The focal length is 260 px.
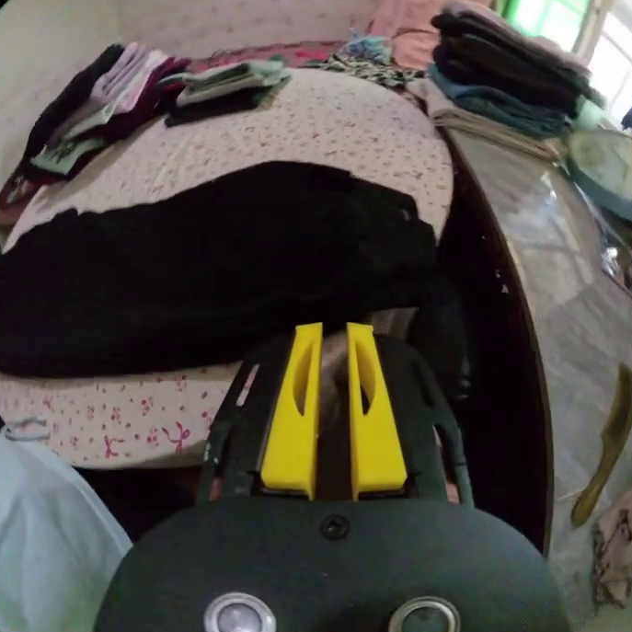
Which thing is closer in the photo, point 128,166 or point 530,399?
point 530,399

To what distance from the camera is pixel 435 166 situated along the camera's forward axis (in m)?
0.37

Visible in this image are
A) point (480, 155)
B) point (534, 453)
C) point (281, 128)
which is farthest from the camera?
point (281, 128)

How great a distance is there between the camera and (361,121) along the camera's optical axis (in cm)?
45.4

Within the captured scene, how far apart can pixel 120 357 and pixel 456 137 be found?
25.24 inches

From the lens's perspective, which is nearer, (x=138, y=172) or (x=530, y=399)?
(x=530, y=399)

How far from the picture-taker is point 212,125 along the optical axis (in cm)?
49.0

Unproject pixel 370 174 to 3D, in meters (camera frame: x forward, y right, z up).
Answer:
(0.361, 0.081, 0.221)

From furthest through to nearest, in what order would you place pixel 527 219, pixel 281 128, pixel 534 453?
pixel 281 128 > pixel 527 219 > pixel 534 453

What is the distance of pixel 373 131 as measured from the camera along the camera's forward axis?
432 millimetres

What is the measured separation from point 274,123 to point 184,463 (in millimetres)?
609

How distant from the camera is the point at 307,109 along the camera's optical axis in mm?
495

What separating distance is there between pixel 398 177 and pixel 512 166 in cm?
25.0

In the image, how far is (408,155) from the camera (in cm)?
38.7

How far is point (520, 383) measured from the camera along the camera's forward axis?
22.9 cm

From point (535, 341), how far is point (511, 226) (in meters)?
0.17

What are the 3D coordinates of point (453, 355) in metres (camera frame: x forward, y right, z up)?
(0.635, 0.376, -0.105)

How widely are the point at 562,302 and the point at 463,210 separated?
0.21 meters

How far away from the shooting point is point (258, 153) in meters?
0.41

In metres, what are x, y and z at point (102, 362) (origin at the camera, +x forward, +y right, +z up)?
(0.237, -0.248, -0.051)

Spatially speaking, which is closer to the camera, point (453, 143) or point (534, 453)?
point (534, 453)

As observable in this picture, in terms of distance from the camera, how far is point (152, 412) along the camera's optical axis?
0.743ft

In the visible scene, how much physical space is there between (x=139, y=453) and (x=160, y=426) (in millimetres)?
42
